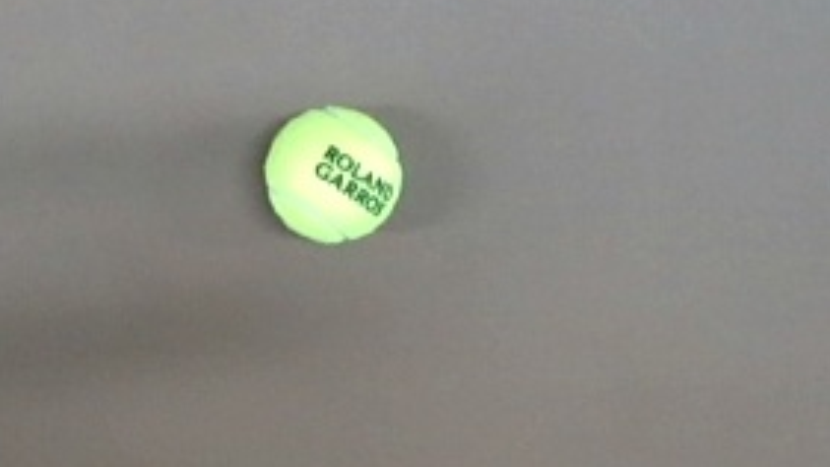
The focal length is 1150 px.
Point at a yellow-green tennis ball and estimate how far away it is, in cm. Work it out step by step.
Pixel: (332, 172)
Endpoints: (267, 175), (400, 175)
Apparent size = 400 - 267 = 133 px
True size ≈ 6.6 cm
Depth = focal length · true size / apparent size = 1150 · 6.6 / 133 = 57.1 cm
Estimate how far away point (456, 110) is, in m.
0.61
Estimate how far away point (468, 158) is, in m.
0.61
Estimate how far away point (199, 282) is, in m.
0.63
